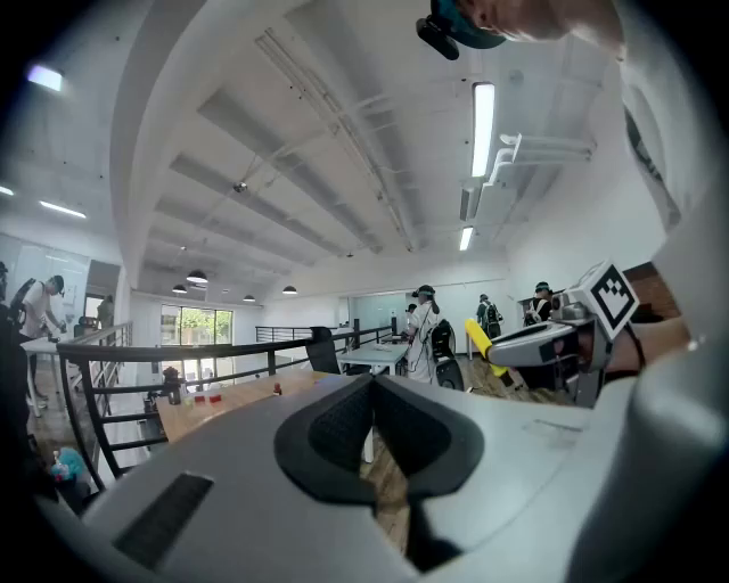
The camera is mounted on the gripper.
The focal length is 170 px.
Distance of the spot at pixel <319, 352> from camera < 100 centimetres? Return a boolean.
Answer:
False
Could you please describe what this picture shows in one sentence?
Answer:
A fisheye view from a gripper with dark fingers shows a bright, white-walled indoor workspace with tables, railings, hanging lamps and several people wearing headgear.
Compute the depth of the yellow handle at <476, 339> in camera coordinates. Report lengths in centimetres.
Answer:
19 centimetres
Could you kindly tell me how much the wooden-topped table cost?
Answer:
Sorry, the photo can't show that.
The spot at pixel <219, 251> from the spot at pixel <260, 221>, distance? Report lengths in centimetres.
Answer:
216 centimetres
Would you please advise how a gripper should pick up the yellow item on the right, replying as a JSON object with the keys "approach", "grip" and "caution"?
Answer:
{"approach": "Move in slowly from a clear side, once the person's arm is out of the way", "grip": "Close the fingers gently around the yellow part", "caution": "Avoid bumping the device and the black-and-white marker beside it"}
